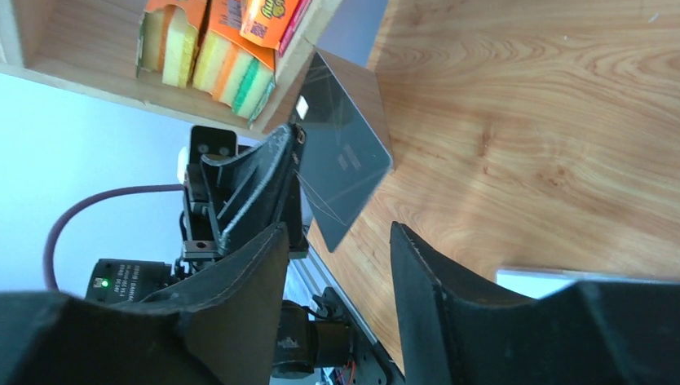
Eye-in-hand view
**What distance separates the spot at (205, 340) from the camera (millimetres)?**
60

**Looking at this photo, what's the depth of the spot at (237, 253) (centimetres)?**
11.0

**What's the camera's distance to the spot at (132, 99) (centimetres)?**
34.0

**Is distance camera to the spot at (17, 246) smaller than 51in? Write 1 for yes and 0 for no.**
1

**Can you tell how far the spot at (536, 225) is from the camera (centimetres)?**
31.1

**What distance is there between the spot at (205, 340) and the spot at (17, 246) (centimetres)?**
71.0

